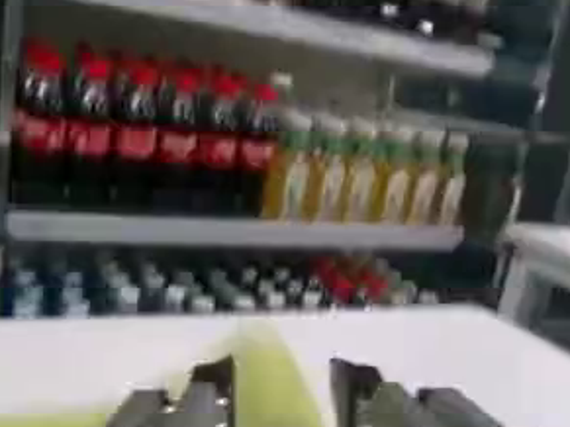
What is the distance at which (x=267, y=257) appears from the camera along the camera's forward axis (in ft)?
4.527

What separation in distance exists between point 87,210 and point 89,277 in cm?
20.3

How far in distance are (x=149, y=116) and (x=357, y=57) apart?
0.679m

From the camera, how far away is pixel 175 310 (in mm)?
1099

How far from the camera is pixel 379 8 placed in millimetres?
1208

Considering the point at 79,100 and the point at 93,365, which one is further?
the point at 79,100

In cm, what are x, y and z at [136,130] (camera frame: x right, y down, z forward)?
(-23.6, -13.1, 101.0)

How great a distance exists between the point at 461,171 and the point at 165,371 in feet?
3.344

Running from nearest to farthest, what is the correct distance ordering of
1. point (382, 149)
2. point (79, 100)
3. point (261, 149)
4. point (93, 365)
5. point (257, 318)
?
point (93, 365) → point (257, 318) → point (79, 100) → point (261, 149) → point (382, 149)

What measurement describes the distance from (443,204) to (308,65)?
438mm

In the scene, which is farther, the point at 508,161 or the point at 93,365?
the point at 508,161

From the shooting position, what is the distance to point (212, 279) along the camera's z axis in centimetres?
124.6

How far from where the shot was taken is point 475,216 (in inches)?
53.20

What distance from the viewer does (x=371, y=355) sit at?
0.539 metres

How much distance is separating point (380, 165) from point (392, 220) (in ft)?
0.385

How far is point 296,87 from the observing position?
1475 millimetres

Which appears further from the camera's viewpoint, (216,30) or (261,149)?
(216,30)

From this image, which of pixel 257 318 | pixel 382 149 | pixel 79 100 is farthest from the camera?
pixel 382 149

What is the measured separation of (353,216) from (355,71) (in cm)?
46.2

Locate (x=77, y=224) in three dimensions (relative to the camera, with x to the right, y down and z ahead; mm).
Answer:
(-317, 16, 970)

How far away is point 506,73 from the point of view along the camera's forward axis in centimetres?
130.5

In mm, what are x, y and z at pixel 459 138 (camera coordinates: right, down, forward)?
(350, -152, 1330)

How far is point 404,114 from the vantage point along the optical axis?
1.478m
